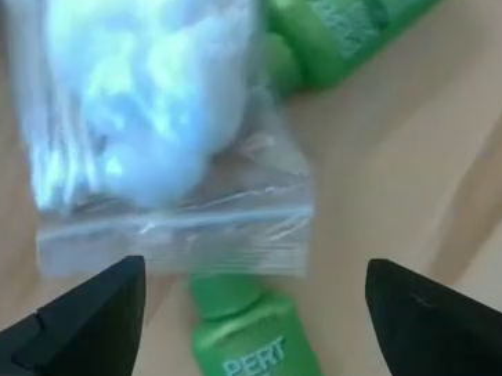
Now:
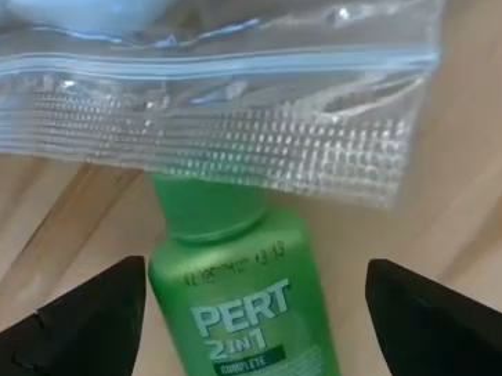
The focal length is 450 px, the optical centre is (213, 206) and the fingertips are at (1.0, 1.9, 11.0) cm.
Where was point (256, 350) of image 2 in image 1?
out of view
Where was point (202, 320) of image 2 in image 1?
[229, 370]
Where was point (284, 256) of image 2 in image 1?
[278, 320]
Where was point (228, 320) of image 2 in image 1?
[247, 368]
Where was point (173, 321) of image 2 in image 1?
out of view
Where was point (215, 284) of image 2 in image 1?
[234, 344]
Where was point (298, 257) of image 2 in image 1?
[288, 320]
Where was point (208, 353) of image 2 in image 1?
out of view
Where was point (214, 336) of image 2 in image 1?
out of view
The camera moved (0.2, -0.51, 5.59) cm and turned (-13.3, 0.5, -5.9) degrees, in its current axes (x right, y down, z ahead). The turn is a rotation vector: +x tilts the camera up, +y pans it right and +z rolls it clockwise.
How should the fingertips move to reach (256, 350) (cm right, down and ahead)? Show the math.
Match in image 1: out of view, so can't triangulate
Depth by eye ≈ 9.5 cm
Right of the camera = (x − centre x) × depth / focal length = (256 − 213) × 9.5 / 450 = 0.9 cm
Down from the camera = (y − centre y) × depth / focal length = (350 − 206) × 9.5 / 450 = 3.0 cm
Offset = (right, down, depth) − fingertips = (0.9, 3.0, 9.5) − (1.0, 1.9, 11.0) = (-0.1, 1.1, -1.5) cm
Between the fingers? yes
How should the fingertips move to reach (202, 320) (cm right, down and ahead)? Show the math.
Match in image 1: (229, 370)
Lens distortion: small
With the camera's turn undone = (229, 370) rotated by (13.3, -0.5, 5.9) degrees = (213, 260)
Parallax in y = 260 − 320 = -60 px
Pixels from centre = 260 − 206 = 54 px
Depth = (focal length × move down − pixels from centre × move ahead) / parallax = (450 × (-0.51) − 54 × 5.59) / (-60) = (-229.5 − 301.86) / (-60) = -531.36 / (-60) = 8.9 cm
Right of the camera = (x − centre x) × depth / focal length = (202 − 213) × 8.9 / 450 = -0.2 cm
Down from the camera = (y − centre y) × depth / focal length = (320 − 206) × 8.9 / 450 = 2.3 cm
Offset = (right, down, depth) − fingertips = (-0.2, 2.3, 8.9) − (1.0, 1.9, 11.0) = (-1.2, 0.4, -2.1) cm
Between the fingers? yes
